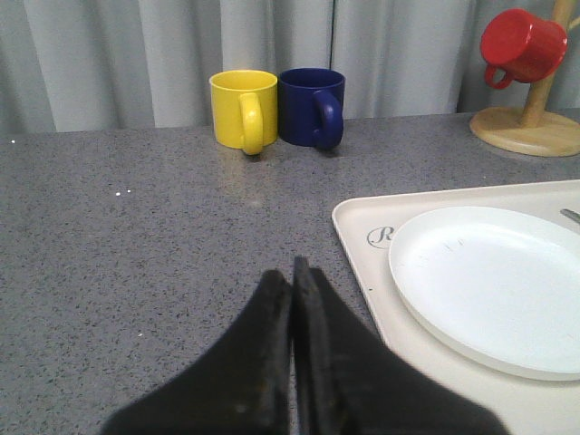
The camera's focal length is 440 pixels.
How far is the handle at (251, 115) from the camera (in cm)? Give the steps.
Real size: about 7.3 cm
Edges: (250, 93), (253, 154)
Size in the image = sqrt((253 - 250)^2 + (154 - 93)^2) = 61 px
Depth = focal length * real size / size in the image = 440 * 7.3 / 61 = 52.7 cm
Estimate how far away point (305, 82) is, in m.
0.624
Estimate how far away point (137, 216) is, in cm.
45.0
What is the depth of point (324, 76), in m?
0.611
